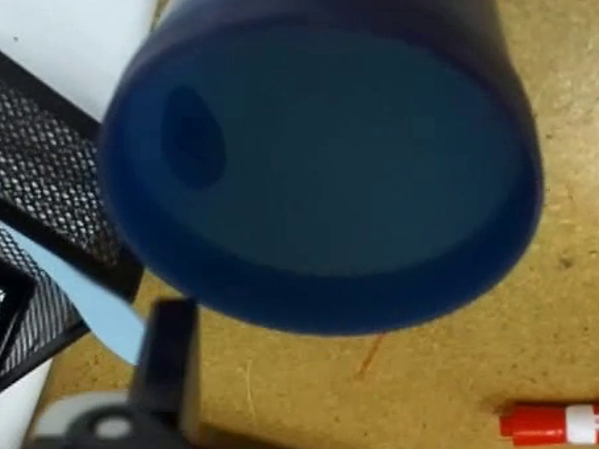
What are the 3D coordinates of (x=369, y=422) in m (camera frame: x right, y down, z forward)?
(0.033, 0.093, 0.454)

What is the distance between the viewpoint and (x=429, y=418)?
0.446 metres

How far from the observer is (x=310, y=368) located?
0.428 m

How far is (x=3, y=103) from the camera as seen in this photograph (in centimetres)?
31.0

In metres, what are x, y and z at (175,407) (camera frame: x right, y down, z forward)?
(-0.016, 0.024, 0.125)

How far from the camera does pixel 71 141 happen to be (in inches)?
12.62

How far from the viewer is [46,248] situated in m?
0.302

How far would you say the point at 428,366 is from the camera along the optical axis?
41.8 centimetres

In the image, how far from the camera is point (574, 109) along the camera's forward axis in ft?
1.015

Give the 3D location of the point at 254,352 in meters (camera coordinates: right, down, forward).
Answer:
(-0.020, 0.056, 0.424)

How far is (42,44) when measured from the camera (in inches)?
12.25

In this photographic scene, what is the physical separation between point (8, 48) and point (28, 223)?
2.34 inches

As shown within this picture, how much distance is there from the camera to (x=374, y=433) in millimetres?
461
